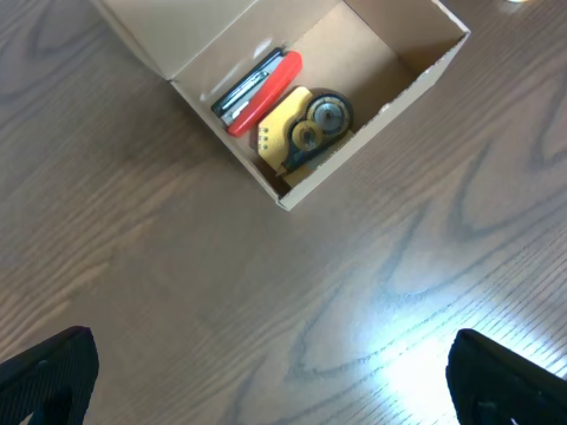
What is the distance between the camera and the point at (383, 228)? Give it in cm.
Around 37.9 cm
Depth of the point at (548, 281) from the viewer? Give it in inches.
Around 14.2 in
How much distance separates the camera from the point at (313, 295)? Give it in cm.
Around 38.1 cm
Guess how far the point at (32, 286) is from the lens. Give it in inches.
Around 16.3 in
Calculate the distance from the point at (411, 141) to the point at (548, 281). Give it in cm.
Around 18.0 cm
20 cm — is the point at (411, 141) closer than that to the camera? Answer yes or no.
No
